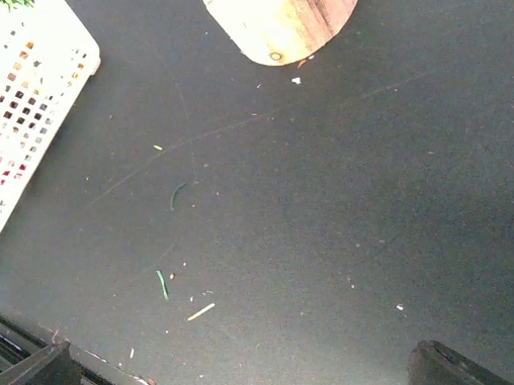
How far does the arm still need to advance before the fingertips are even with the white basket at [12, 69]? About 11.3 inches along the axis.
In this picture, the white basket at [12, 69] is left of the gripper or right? I'm going with left.
